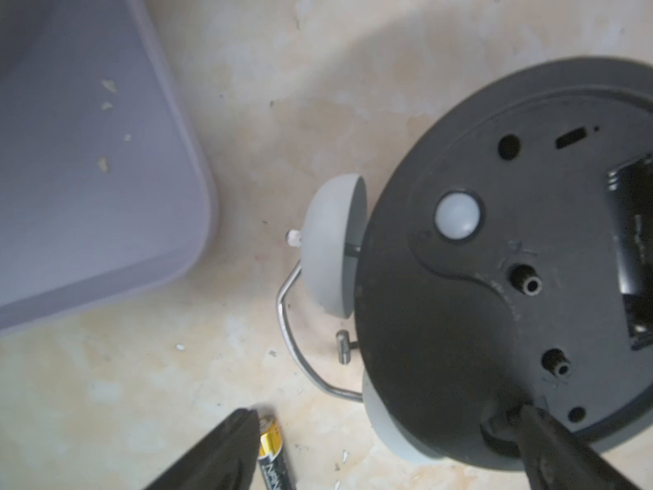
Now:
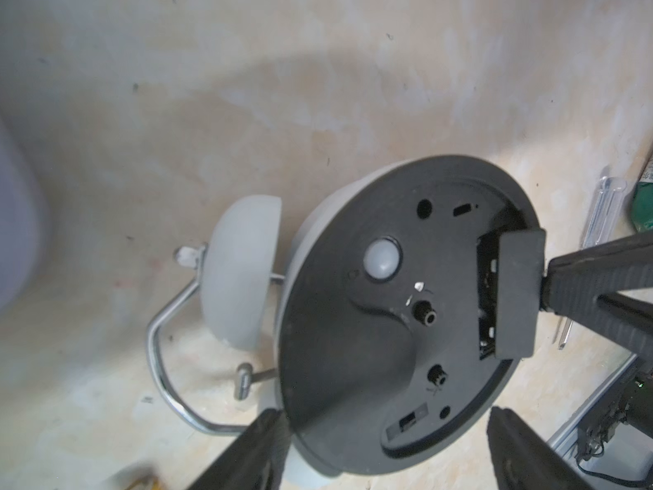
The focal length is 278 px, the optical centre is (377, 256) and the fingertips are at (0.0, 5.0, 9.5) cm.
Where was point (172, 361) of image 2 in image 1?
[294, 324]
